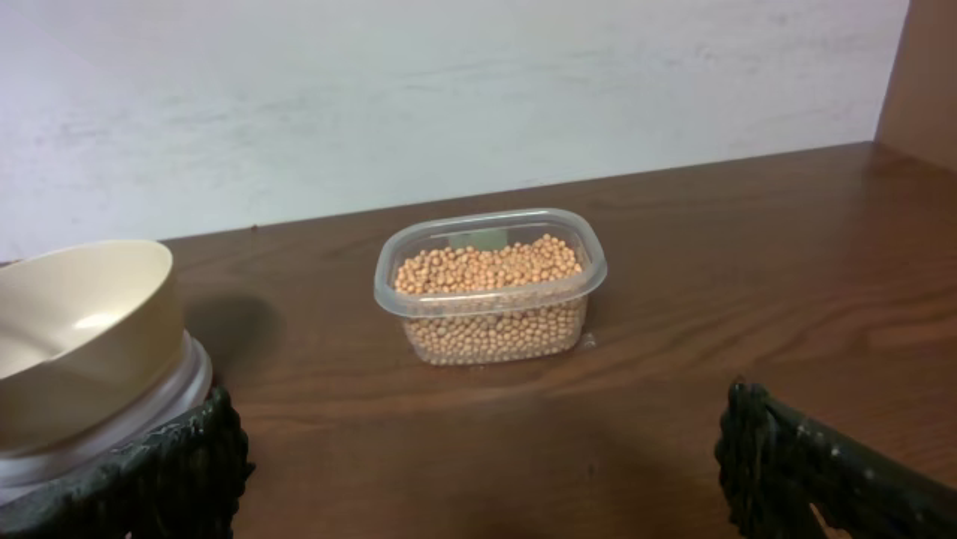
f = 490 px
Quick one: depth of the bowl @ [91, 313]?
0.374 m
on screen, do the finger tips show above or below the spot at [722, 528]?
Above
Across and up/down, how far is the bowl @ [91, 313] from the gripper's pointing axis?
Left by 0.299 m, down by 0.117 m
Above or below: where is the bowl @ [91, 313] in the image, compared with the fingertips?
Above
